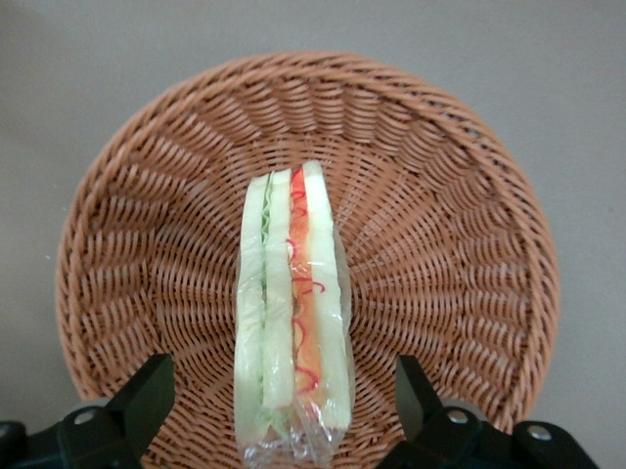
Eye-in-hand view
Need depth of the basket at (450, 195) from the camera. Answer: 240 mm.
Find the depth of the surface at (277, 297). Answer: 171 mm.
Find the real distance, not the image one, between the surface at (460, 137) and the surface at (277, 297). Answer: 128 mm.
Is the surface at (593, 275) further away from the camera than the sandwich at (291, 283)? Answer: Yes.
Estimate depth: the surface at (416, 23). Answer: 251 mm.
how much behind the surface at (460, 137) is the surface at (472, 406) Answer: 34 mm.
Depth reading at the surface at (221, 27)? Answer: 254 mm.
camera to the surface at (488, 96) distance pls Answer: 255 mm.
